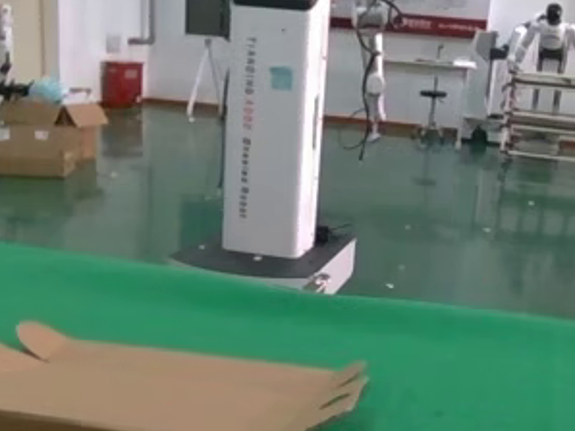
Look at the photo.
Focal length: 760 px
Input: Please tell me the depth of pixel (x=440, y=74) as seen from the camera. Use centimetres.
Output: The camera is 668.9 centimetres from pixel (x=440, y=74).
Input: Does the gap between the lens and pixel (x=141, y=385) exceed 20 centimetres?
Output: Yes.
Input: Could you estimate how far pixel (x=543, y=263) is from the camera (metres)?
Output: Estimated at 3.593 metres.
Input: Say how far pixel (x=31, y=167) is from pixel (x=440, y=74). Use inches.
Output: Estimated: 137.6 inches.
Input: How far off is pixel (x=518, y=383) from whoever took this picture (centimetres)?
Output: It's about 62.9 centimetres away.
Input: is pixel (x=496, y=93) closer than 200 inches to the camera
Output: No.
